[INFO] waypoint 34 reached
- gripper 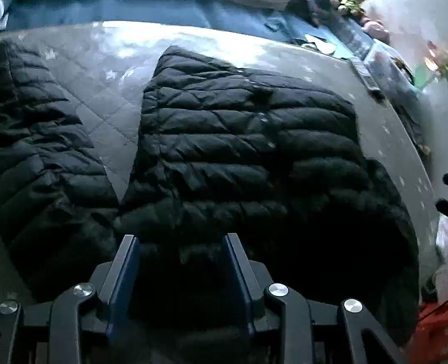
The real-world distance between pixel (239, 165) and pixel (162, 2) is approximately 137 cm.
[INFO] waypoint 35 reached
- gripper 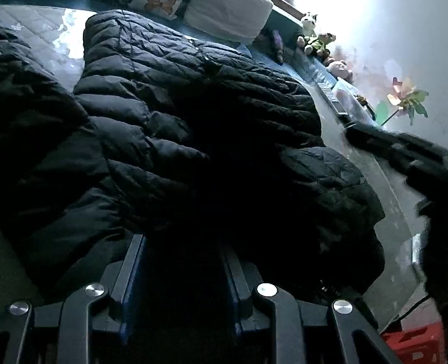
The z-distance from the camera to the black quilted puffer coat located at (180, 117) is 30 cm.
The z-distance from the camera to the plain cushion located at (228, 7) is 156 cm.
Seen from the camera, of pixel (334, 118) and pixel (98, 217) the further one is pixel (334, 118).
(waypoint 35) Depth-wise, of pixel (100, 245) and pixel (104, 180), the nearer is pixel (100, 245).
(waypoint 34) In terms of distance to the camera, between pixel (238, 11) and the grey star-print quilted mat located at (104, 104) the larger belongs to pixel (238, 11).
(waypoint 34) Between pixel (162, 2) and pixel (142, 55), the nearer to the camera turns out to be pixel (142, 55).
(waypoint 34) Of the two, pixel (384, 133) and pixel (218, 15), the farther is pixel (218, 15).
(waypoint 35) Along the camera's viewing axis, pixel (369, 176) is 70 cm out.
